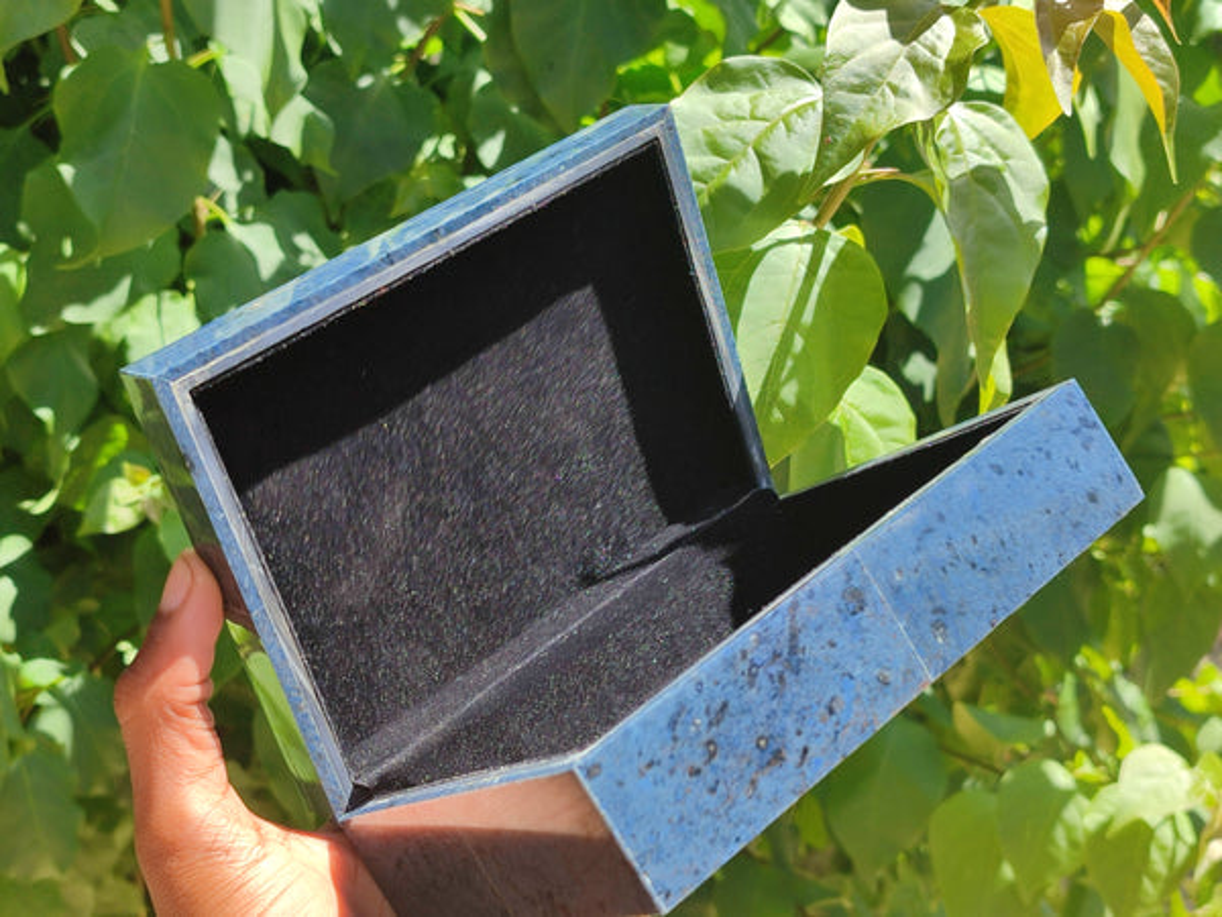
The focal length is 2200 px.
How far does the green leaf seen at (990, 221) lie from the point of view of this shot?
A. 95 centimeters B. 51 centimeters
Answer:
B
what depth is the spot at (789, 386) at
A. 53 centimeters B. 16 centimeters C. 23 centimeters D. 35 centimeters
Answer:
A
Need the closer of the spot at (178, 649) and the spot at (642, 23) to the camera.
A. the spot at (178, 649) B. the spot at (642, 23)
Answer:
A
